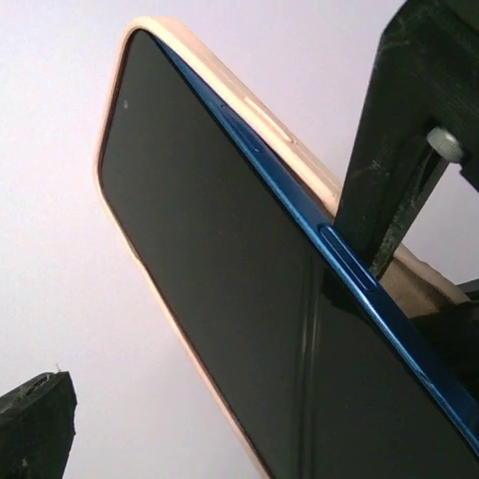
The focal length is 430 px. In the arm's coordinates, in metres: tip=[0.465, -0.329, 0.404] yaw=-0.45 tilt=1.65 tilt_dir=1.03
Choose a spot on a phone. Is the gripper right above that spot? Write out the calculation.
Phone: pixel (344, 403)
Going straight down, the gripper lands at: (361, 471)
Offset right in the image ≈ 0.008 m (measured in the arm's xy plane; from this camera angle, the point appears left of the landing spot)
Offset up in the image ≈ 0.007 m
Image right, in the arm's axes = (cos(yaw), sin(yaw)) = (cos(-0.45), sin(-0.45)) = (0.900, -0.435)
Image up, in the arm's axes = (-sin(yaw), cos(yaw)) = (0.435, 0.900)
Move = offset right · image right + offset up · image up = 0.008 · (0.900, -0.435) + 0.007 · (0.435, 0.900) = (0.010, 0.003) m
New position = tip + move = (0.465, -0.329) + (0.010, 0.003) = (0.475, -0.326) m
Distance to move = √(0.010² + 0.003²) = 0.010 m
Lined up (within 0.02 m)? 0.010 < 0.02, so yes
